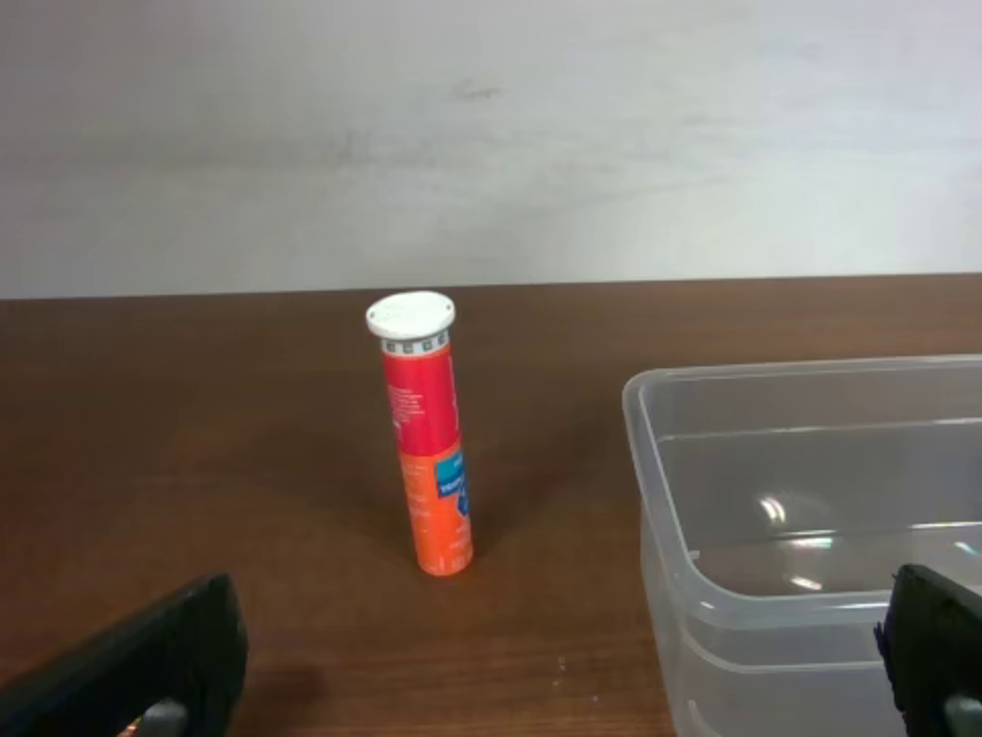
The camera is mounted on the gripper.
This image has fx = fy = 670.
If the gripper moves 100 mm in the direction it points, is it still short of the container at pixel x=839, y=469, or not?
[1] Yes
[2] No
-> 1
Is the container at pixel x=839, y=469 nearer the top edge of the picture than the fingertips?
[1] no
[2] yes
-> 2
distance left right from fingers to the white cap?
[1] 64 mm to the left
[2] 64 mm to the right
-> 1
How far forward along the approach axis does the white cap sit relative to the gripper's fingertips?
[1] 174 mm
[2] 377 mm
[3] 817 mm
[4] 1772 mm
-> 1
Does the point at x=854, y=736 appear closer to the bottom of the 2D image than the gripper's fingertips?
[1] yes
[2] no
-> 1
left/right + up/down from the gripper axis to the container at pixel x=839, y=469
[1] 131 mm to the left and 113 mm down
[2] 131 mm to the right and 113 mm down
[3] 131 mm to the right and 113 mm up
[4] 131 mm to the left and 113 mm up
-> 2
